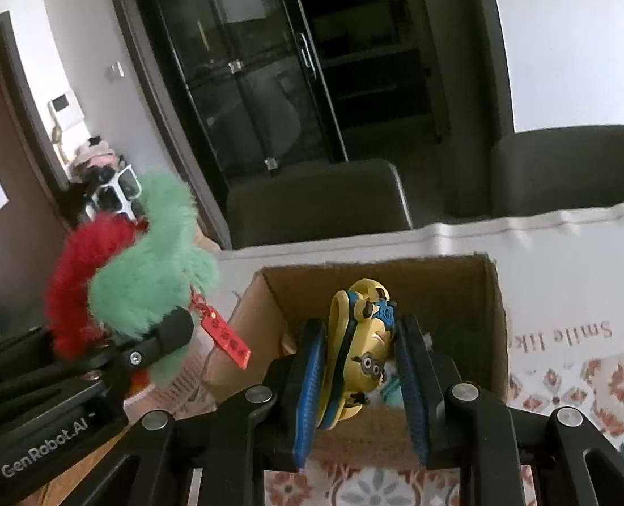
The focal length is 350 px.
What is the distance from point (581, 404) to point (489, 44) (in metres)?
1.209

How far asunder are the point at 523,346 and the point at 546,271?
0.134 metres

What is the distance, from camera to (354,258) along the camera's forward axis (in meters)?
0.580

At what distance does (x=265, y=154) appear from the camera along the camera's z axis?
1.640 meters

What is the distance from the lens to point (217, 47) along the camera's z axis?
4.391 ft

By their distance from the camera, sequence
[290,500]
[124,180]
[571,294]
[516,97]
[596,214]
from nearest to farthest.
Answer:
[290,500], [571,294], [596,214], [516,97], [124,180]

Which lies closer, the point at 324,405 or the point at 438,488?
the point at 324,405

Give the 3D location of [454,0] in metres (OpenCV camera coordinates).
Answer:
(0.541, -1.021, 1.049)

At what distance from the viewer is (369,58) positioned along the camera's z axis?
2599 mm

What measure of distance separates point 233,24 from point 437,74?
0.919m

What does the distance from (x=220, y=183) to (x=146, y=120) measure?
0.530 metres

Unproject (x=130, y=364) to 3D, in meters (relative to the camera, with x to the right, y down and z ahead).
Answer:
(-0.064, 0.039, 0.106)

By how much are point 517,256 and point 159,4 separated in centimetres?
175.8

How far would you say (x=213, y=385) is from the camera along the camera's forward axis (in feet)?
0.851

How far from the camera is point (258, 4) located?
3.846 ft

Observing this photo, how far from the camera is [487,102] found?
4.227 feet

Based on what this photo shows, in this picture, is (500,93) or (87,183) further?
(87,183)

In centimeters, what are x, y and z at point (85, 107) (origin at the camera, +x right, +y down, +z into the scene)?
(-135.0, -80.6, 158.6)

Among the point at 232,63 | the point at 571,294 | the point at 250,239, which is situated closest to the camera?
the point at 571,294

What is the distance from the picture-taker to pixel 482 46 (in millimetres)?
1104

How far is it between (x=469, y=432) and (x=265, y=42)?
5.069ft

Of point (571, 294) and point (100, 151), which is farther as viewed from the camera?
point (100, 151)

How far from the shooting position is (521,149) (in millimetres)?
518
